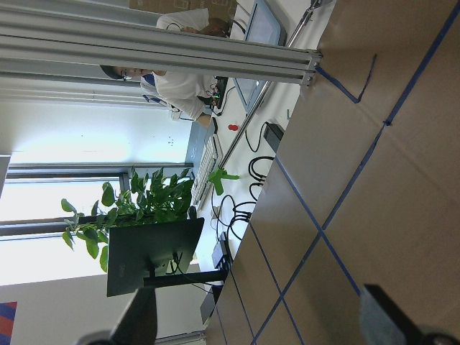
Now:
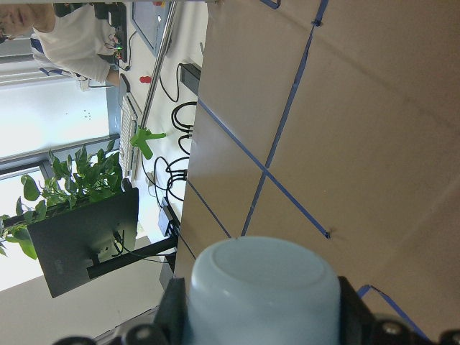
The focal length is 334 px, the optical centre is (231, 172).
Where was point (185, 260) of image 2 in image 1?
[230, 296]
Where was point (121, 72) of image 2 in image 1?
[213, 115]
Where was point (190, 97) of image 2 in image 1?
[268, 152]
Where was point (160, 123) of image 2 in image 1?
[236, 166]
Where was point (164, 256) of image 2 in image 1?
[211, 286]
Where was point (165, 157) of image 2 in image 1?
[233, 196]
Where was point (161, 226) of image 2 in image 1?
[214, 257]
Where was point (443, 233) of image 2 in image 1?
out of view
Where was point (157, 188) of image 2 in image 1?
[219, 222]
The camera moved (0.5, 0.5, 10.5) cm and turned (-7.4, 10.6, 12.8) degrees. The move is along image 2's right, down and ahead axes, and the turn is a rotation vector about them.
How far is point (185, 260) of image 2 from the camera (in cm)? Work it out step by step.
In image 1: (230, 296)
Lens distortion: small
Corrected for the turn = (230, 296) rotated by (7.4, -10.6, -12.8) degrees = (191, 254)
Shift in x = 191 - 185 = 6 px, too small to triangulate
Depth by eye ~ 105.5 cm
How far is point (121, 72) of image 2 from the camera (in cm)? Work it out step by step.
In image 1: (213, 115)
Lens distortion: small
Corrected for the turn = (213, 115) rotated by (7.4, -10.6, -12.8) degrees = (130, 80)
Shift in x = 130 - 121 = 9 px, too small to triangulate
Depth by eye ~ 128.7 cm
